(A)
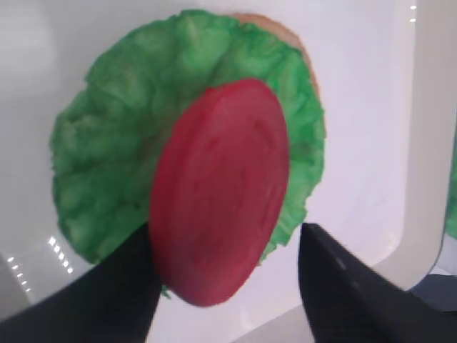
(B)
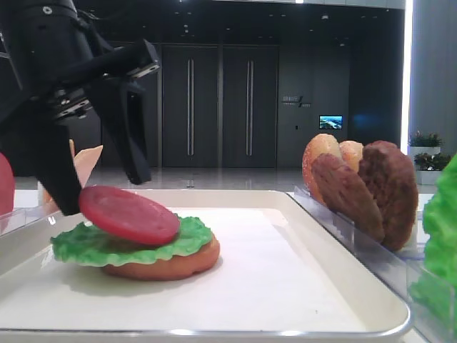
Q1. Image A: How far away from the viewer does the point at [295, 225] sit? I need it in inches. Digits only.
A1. 7.1

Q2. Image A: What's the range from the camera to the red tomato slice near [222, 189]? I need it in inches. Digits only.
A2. 4.4

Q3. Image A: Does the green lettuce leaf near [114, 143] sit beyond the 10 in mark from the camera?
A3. no

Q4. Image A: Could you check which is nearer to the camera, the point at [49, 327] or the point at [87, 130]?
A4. point at [49, 327]

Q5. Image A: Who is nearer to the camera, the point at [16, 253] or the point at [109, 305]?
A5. point at [109, 305]

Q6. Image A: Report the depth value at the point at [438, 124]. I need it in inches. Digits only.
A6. 8.2

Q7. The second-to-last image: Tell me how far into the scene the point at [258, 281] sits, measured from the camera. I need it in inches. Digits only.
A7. 8.2

